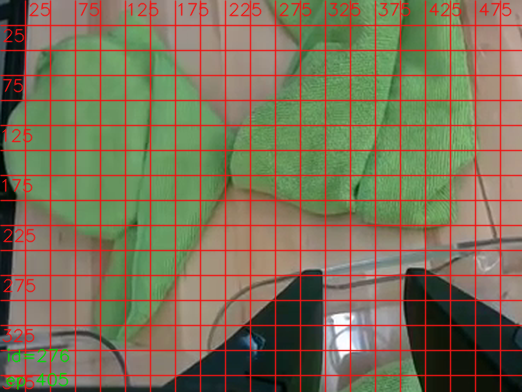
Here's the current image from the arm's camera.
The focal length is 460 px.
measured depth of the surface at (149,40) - 392 mm
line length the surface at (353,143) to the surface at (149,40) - 198 mm
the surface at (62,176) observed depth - 364 mm
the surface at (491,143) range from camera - 302 mm
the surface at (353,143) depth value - 296 mm
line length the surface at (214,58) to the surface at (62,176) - 149 mm
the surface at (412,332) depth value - 96 mm
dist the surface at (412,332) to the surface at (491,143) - 251 mm
